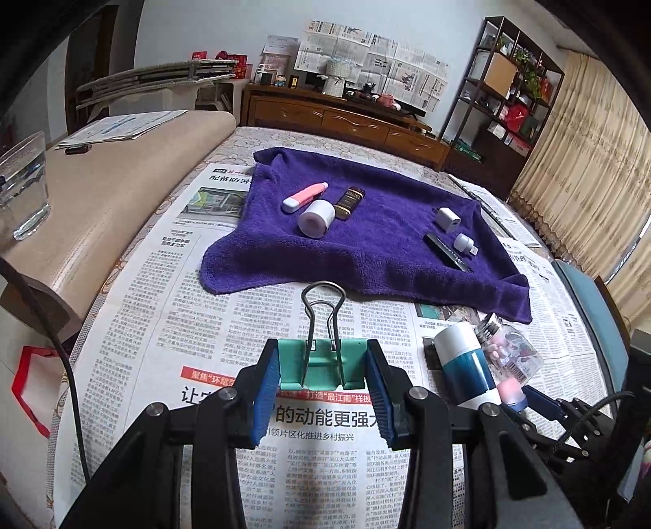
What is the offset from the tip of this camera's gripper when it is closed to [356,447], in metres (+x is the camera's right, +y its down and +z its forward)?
(0.022, 0.069, 0.001)

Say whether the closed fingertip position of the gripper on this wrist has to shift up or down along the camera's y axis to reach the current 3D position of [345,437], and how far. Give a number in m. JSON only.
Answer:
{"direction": "down", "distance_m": 0.062}

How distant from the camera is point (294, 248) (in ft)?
0.621

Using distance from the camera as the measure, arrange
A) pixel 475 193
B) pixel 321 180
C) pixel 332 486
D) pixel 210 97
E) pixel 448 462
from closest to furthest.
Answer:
pixel 448 462
pixel 332 486
pixel 321 180
pixel 475 193
pixel 210 97

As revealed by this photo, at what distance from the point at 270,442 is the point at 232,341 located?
73 mm

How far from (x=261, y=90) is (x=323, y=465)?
2207 mm

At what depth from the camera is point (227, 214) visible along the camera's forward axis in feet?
0.816

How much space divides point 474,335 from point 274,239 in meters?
0.174

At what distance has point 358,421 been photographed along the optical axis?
0.144 m

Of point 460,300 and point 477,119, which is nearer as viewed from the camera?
point 460,300

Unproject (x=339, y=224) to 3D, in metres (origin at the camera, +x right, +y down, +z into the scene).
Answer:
(0.020, -0.066, 0.273)

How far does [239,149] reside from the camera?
38.3cm

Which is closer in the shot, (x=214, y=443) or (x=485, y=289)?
(x=214, y=443)

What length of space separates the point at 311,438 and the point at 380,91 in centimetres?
231.5

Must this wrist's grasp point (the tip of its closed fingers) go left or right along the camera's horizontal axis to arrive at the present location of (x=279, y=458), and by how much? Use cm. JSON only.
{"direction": "left", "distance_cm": 2.4}

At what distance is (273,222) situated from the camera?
226 mm

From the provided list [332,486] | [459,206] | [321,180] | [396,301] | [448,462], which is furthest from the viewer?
[459,206]

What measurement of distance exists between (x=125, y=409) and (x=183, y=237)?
0.166m

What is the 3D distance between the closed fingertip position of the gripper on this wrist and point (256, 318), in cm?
6.8

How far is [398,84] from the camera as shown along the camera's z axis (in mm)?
1533

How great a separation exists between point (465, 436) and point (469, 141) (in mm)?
3001

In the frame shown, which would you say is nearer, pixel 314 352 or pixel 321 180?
pixel 314 352

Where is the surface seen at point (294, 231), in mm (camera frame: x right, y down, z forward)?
(-27, -51, 245)

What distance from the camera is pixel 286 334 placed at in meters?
0.175

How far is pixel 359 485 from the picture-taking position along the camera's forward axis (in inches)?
4.50

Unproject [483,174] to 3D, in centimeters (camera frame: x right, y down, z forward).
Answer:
(169.5, -113.7, 203.5)

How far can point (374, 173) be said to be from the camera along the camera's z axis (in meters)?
0.342
